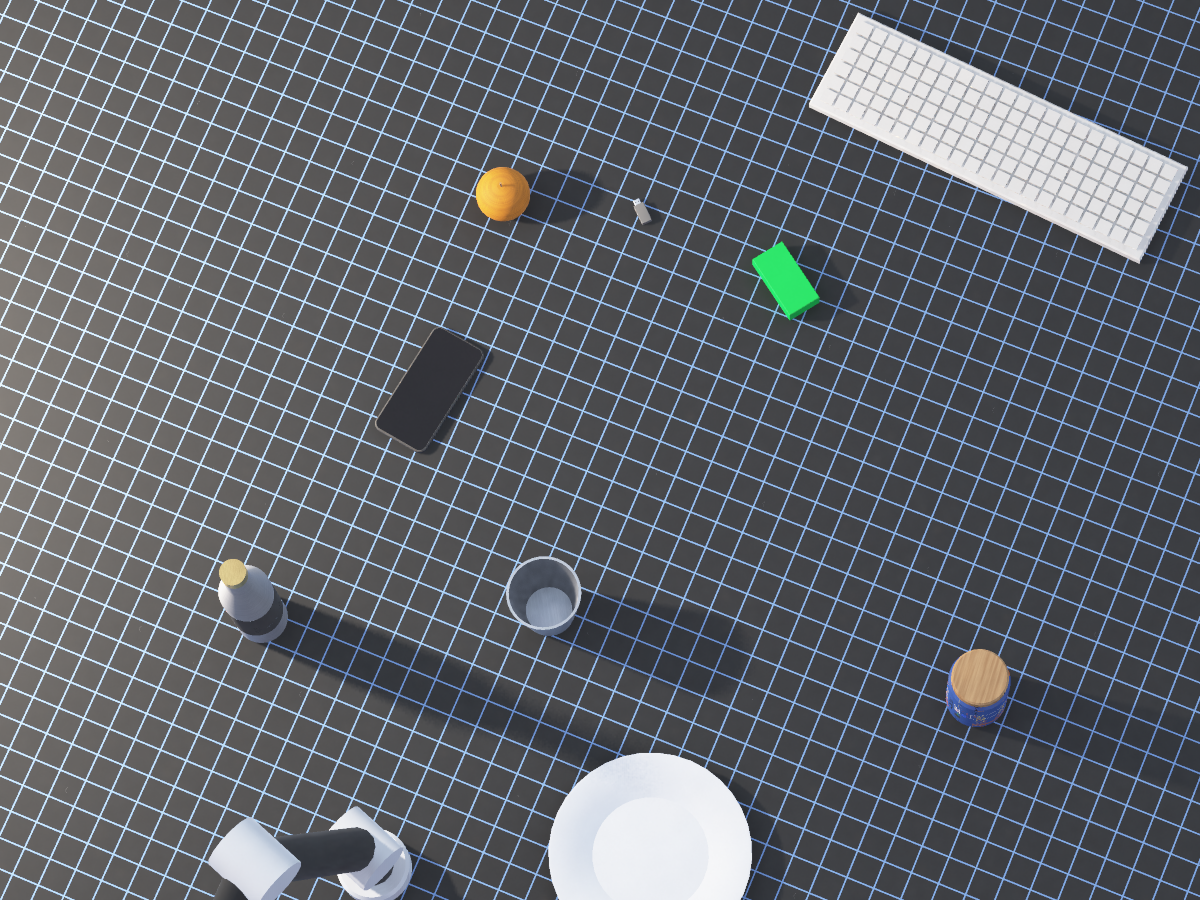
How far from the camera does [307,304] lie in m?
4.52

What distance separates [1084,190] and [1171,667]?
1.886 ft

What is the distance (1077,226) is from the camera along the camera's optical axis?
4.48m

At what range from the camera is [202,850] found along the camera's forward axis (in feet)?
14.31

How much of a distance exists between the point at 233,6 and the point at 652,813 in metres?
1.11

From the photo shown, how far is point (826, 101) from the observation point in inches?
178.55

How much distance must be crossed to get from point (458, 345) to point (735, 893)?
725 mm

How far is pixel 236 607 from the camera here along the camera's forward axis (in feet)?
14.02

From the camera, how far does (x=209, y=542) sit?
4.46m

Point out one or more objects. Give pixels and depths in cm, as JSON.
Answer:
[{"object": "keyboard", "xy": [998, 137], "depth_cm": 451.1}, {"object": "bottle", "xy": [251, 601], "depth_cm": 426.6}]

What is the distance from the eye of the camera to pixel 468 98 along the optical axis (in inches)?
180.29

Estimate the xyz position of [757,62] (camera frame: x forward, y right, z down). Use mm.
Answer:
(4571, 188, -463)

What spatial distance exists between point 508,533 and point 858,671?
43.6cm

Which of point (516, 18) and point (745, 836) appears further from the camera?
point (516, 18)

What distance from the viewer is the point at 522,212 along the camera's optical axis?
451.1 centimetres

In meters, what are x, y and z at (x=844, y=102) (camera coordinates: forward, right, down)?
(4.533, 0.290, -0.412)
